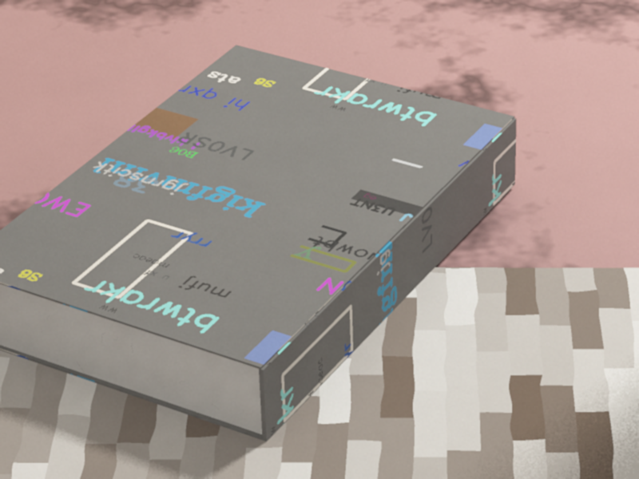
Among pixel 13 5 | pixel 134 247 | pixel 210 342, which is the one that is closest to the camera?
pixel 210 342

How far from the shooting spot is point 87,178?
1.01 metres

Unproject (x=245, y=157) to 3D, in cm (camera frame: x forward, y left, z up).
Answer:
(101.7, 3.3, 3.6)

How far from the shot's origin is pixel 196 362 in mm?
905

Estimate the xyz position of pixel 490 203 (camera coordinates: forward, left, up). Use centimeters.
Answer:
(103.9, -7.7, 1.6)

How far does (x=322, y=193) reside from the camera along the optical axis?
3.248ft

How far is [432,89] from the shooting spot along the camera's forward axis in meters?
1.14

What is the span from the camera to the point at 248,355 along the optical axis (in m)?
0.89

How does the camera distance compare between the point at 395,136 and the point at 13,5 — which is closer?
the point at 395,136

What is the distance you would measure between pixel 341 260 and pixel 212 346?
3.03 inches

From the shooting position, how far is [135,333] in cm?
91.5

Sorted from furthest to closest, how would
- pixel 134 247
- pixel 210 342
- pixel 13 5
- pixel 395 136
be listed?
pixel 13 5, pixel 395 136, pixel 134 247, pixel 210 342

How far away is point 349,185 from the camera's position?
0.99m

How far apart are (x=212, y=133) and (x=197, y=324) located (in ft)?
0.49

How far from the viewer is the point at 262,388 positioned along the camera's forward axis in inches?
35.04

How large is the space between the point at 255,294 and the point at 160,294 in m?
0.04

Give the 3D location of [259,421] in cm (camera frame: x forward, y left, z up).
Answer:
(90.3, 2.3, -7.1)

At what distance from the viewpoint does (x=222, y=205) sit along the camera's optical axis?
98.4 cm

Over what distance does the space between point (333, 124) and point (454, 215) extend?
0.242 ft

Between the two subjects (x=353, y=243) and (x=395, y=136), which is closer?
(x=353, y=243)

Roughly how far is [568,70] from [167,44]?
0.677 feet

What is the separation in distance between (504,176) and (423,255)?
0.253 feet

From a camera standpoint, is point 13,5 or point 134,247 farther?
point 13,5
